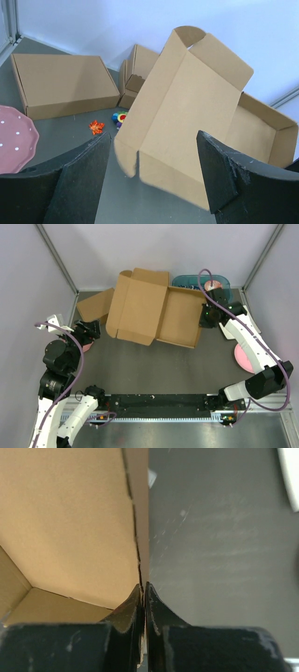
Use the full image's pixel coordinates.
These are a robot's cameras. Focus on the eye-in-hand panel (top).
Question: Checking alignment with the dotted pink plate located at 14,140: does the arm go left or right?
Answer: Left, no doubt.

Question: distance from camera to the dotted pink plate located at 14,140 (centimetres)?
Answer: The depth is 42.5 centimeters.

